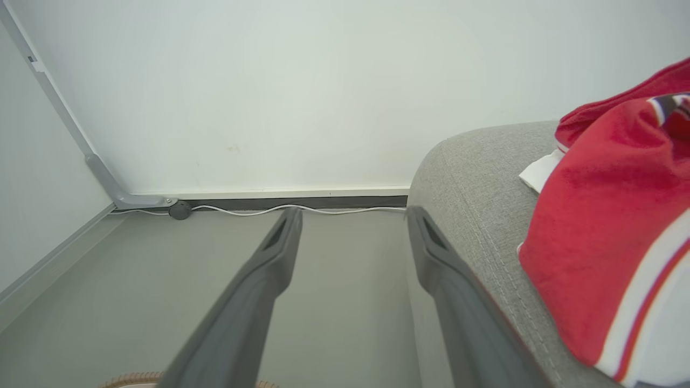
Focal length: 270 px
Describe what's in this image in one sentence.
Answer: Two dark gripper fingers point over a plain grey-green floor toward a white wall, with a red and white cloth lying on grey upholstered furniture at right.
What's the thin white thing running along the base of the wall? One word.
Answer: Cable
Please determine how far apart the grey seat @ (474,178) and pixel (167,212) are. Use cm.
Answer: About 90.4 cm
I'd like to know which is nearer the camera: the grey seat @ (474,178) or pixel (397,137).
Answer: The grey seat @ (474,178)
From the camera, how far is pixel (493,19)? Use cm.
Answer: About 48.8 cm
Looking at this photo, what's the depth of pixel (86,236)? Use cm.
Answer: About 71.7 cm
